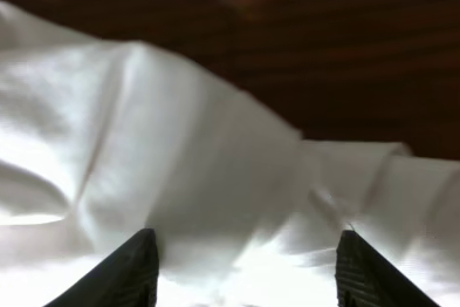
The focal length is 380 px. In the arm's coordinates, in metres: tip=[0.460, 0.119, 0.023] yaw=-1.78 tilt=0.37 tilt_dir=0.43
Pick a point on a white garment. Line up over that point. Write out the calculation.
White garment: at (66, 140)
Spot straight below the gripper: (253, 247)
Gap right in the image ≈ -0.054 m
Gap up in the image ≈ 0.027 m
Image right, in the arm's axes = (cos(yaw), sin(yaw)) = (cos(-1.78), sin(-1.78)) = (-0.208, -0.978)
Image up, in the arm's axes = (-sin(yaw), cos(yaw)) = (0.978, -0.208)
Move = gap right × image right + gap up × image up = -0.054 × (-0.208, -0.978) + 0.027 × (0.978, -0.208) = (0.038, 0.047) m
Goal = tip + move = (0.460, 0.119) + (0.038, 0.047) = (0.498, 0.166) m
Distance to move = √(0.038² + 0.047²) = 0.060 m
Already lined up (within 0.02 m)? 0.060 ≥ 0.02, so no
